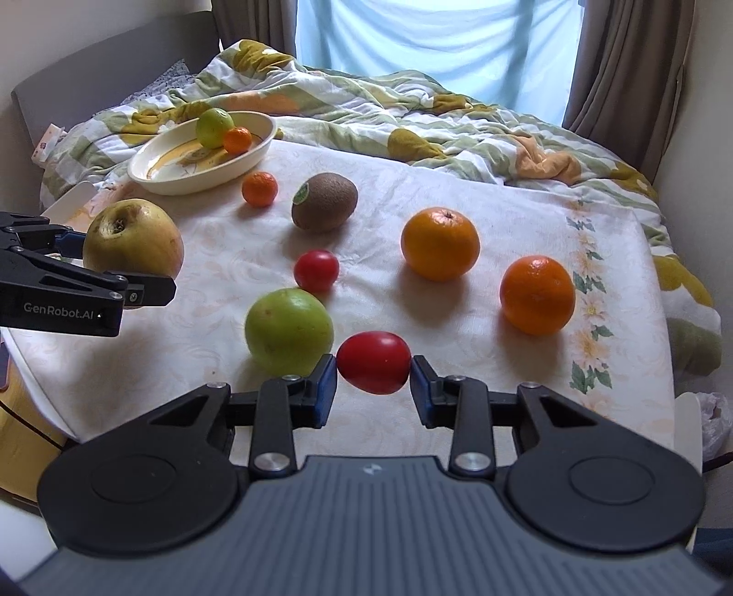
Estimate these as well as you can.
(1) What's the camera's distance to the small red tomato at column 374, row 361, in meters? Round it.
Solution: 0.13
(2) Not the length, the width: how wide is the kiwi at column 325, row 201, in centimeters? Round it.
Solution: 5
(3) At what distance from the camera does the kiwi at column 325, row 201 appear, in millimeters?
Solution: 265
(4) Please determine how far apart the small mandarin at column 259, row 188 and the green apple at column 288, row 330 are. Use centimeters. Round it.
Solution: 18
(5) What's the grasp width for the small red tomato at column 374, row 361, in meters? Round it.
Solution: 0.03
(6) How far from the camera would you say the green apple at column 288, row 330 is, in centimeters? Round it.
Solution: 17
